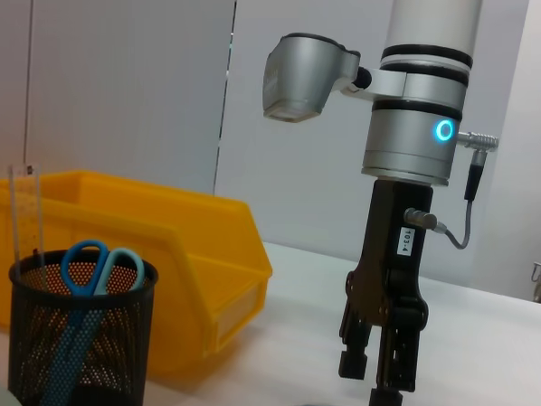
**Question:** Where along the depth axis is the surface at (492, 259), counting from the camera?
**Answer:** 2359mm

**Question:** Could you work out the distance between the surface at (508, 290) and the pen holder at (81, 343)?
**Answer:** 2368mm

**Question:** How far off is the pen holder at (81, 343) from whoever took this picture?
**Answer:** 297mm

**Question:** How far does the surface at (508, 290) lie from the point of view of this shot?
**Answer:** 2366mm

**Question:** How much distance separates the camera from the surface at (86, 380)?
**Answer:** 306mm

